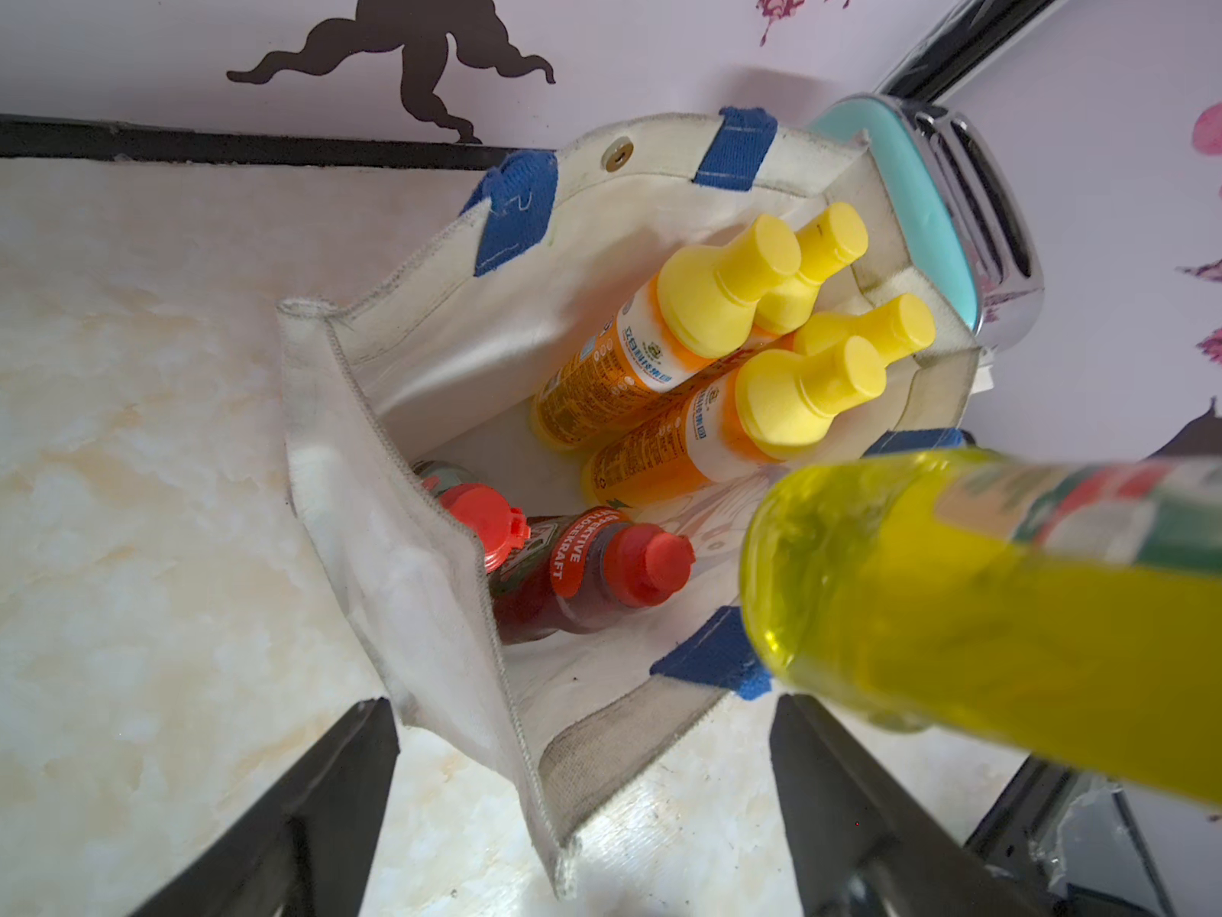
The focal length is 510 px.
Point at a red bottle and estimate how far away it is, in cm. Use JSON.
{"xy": [596, 565], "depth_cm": 21.5}
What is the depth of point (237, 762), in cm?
27.9
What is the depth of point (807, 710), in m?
0.084
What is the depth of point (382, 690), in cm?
31.8
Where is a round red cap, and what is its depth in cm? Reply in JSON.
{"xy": [479, 507], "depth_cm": 16.9}
